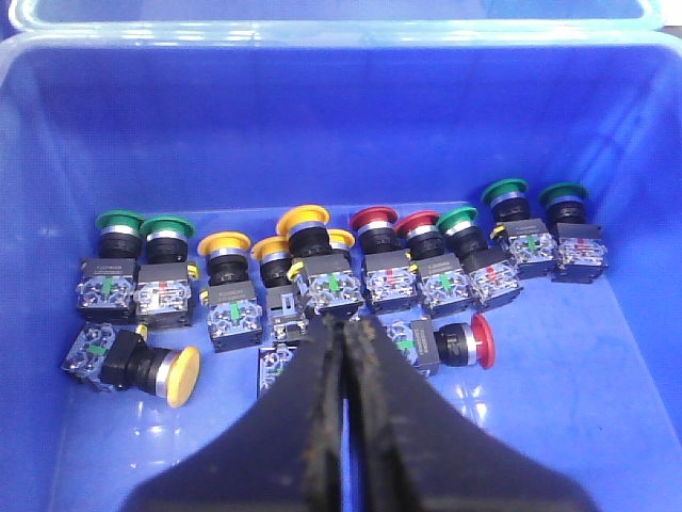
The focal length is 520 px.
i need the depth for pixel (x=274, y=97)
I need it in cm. 33.3 cm.
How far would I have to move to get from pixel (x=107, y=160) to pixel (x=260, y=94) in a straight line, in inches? 4.7 in.
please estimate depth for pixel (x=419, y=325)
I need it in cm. 35.9 cm.
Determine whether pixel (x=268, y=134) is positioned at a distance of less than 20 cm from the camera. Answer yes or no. No.
